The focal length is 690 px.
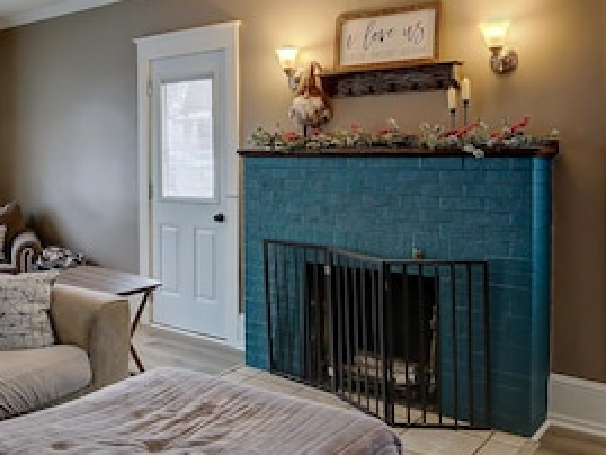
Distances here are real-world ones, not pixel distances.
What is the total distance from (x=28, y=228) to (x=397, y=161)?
3743mm

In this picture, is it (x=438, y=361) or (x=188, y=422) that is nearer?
(x=188, y=422)

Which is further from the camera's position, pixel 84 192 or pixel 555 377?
pixel 84 192

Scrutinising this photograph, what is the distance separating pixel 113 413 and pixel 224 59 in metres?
2.92

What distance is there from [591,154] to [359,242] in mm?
1177

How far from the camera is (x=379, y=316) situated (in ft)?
12.1

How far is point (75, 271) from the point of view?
13.8ft

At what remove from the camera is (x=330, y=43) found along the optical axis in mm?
4194

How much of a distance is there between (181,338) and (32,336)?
196 cm

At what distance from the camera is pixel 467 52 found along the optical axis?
3.76 metres

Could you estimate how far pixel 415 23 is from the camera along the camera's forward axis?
12.7 feet

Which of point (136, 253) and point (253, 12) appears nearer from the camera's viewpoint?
point (253, 12)

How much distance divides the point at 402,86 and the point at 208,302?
204 cm

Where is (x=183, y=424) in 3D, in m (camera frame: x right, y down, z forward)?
(-0.40, 0.64, 2.28)

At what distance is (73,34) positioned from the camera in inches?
217

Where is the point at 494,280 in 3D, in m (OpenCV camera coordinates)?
(0.87, 0.24, 3.50)

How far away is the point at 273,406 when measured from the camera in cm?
244

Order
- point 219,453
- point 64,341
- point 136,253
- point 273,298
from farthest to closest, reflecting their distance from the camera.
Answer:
point 136,253 → point 273,298 → point 64,341 → point 219,453

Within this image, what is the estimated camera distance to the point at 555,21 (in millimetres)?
3522

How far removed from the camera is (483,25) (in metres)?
3.59

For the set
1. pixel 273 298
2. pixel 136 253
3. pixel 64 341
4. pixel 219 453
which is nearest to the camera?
pixel 219 453

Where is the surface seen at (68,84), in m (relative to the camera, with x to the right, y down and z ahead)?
(-2.02, -1.23, 5.58)

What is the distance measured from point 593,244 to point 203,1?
2872 millimetres
